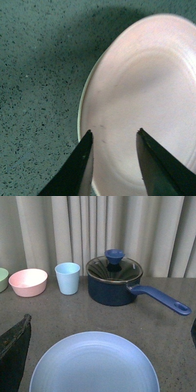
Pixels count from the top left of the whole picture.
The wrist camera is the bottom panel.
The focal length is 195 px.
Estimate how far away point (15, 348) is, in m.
0.082
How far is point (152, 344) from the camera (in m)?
0.443
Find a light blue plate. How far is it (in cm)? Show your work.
Location: (94, 365)
Endpoints: (37, 363), (150, 363)
Apparent span = 150 - 37 = 113 px
Real span ≈ 21.0 cm
Depth = focal length × real span / apparent span = 195 × 21.0 / 113 = 36.2 cm
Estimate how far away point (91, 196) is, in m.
0.560
